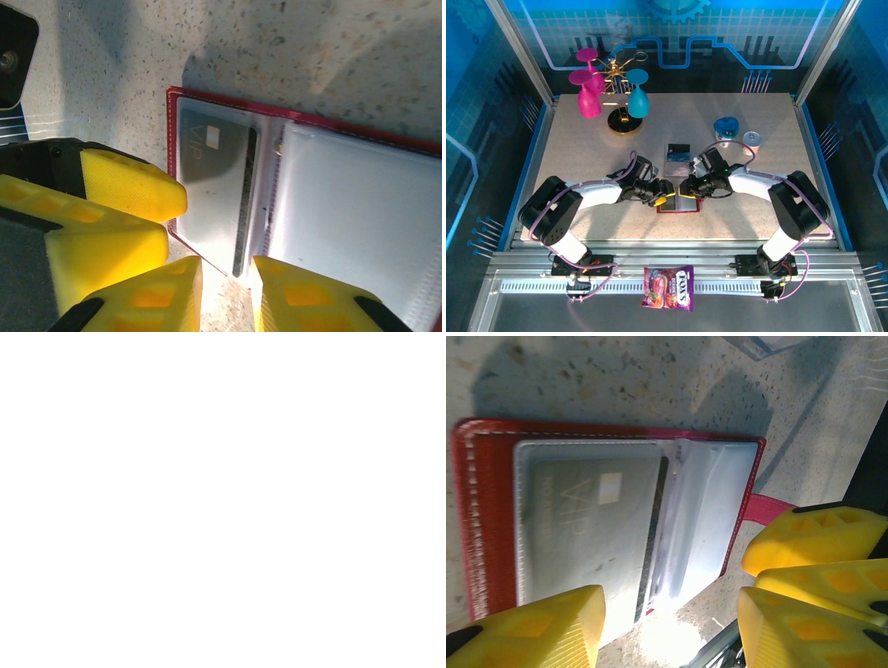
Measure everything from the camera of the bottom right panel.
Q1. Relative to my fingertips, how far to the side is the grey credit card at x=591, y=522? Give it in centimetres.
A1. It comes to 2.7cm to the left.

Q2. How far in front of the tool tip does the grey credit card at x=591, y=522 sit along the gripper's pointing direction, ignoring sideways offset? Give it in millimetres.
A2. About 9mm along the axis.

